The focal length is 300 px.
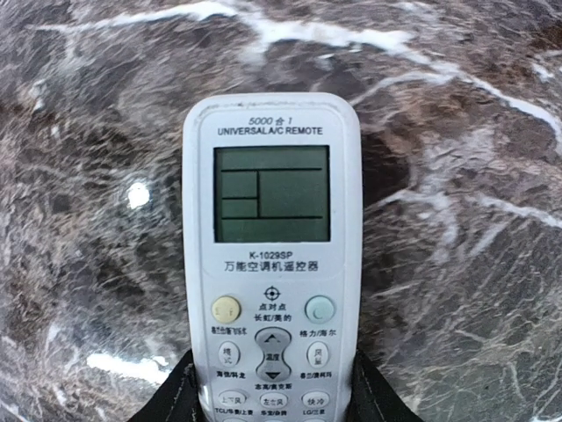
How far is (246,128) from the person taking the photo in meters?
0.08

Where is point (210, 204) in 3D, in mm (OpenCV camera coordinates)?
(-16, -2, 77)

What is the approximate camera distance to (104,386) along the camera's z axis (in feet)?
0.37

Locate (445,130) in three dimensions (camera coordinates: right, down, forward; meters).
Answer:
(0.061, -0.029, 0.092)

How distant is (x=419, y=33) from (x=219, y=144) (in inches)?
3.37

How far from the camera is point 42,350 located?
4.60 inches

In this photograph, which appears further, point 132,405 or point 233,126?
point 132,405

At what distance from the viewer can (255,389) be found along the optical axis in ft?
0.26

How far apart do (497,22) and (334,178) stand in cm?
10.8

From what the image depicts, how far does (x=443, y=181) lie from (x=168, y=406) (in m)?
0.11

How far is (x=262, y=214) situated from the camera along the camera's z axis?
0.08 metres

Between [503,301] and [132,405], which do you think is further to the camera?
[132,405]

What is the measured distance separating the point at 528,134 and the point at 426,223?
0.199ft

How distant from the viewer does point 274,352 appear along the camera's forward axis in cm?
7.7

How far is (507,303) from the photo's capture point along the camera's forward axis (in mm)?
91

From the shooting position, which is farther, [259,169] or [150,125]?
[150,125]

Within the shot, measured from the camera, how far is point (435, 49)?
0.09 meters

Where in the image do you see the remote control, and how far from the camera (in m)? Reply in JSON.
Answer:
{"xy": [272, 246], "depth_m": 0.077}
